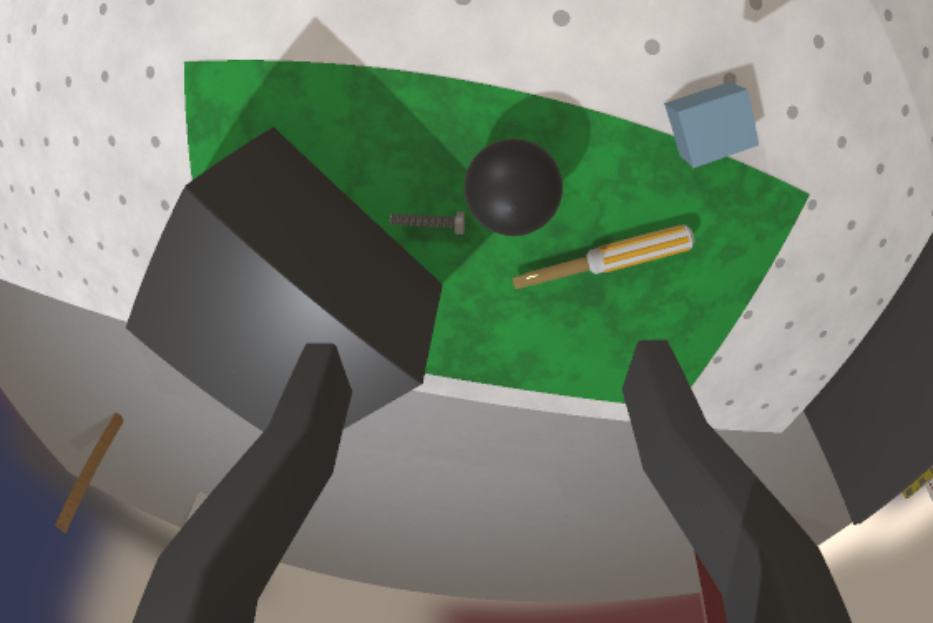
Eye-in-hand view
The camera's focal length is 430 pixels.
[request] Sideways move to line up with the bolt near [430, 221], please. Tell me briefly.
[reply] Just about 3.6 centimeters left.
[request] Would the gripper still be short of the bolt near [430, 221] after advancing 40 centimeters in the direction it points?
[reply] nope
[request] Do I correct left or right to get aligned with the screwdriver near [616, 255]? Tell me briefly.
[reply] I'm going with right.
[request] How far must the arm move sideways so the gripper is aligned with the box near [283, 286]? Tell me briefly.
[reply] Should be 10.3 centimeters left.
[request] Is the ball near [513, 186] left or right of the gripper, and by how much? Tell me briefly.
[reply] My estimate is 1.5 centimeters right.
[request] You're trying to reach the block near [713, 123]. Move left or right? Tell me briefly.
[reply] My answer: right.
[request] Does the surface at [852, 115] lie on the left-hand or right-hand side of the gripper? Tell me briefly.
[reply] Should be right.
